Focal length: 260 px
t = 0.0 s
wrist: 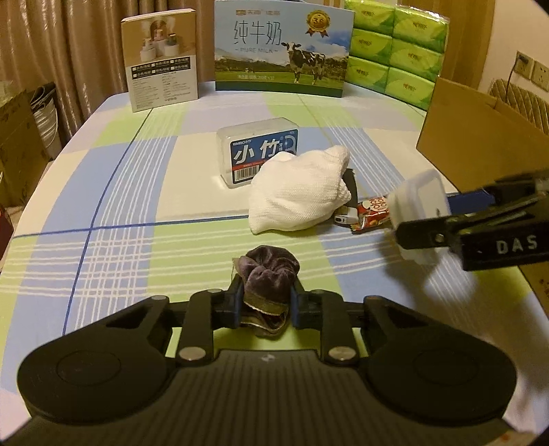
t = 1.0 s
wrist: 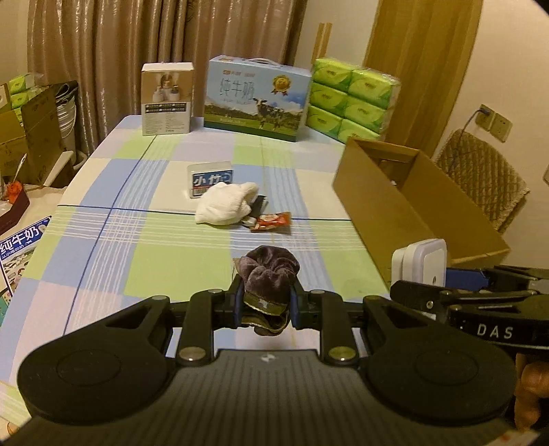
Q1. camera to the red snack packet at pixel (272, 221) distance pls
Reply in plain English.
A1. The estimated depth of the red snack packet at pixel (272, 221) from the camera is 42.4 centimeters.

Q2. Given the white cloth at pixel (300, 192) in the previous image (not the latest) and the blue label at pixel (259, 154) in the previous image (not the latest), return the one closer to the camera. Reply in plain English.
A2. Between the white cloth at pixel (300, 192) in the previous image (not the latest) and the blue label at pixel (259, 154) in the previous image (not the latest), the one closer to the camera is the white cloth.

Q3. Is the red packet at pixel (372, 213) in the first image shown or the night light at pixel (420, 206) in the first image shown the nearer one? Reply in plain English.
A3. Between the red packet at pixel (372, 213) in the first image shown and the night light at pixel (420, 206) in the first image shown, the one closer to the camera is the night light.

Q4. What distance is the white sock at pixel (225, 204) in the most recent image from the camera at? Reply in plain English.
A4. The z-distance from the camera to the white sock at pixel (225, 204) in the most recent image is 40.3 centimeters.

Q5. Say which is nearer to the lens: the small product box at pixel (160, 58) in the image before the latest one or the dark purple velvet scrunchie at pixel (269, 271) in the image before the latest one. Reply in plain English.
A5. The nearer to the camera, of the small product box at pixel (160, 58) in the image before the latest one and the dark purple velvet scrunchie at pixel (269, 271) in the image before the latest one, is the dark purple velvet scrunchie.

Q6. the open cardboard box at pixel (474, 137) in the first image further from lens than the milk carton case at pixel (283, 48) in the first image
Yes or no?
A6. no

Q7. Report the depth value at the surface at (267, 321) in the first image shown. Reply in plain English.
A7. From where the picture was taken, the surface at (267, 321) in the first image shown is about 13.8 centimeters away.

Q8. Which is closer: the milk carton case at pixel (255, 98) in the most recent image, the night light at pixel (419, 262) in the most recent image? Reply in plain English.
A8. For the milk carton case at pixel (255, 98) in the most recent image versus the night light at pixel (419, 262) in the most recent image, closer to the camera is the night light.

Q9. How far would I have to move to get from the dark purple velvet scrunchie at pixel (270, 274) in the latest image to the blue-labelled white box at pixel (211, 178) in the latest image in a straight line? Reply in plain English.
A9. The distance from the dark purple velvet scrunchie at pixel (270, 274) in the latest image to the blue-labelled white box at pixel (211, 178) in the latest image is 34.5 centimeters.

